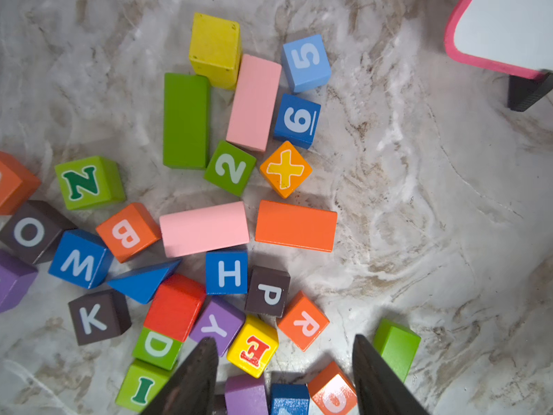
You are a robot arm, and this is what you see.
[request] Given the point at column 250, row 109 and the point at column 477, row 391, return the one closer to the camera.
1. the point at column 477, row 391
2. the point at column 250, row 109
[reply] 2
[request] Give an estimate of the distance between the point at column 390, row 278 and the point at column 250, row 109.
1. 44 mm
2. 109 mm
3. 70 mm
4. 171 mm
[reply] 4
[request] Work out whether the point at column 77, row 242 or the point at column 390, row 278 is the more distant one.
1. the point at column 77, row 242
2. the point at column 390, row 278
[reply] 2
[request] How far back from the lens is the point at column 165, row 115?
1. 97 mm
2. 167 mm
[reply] 2
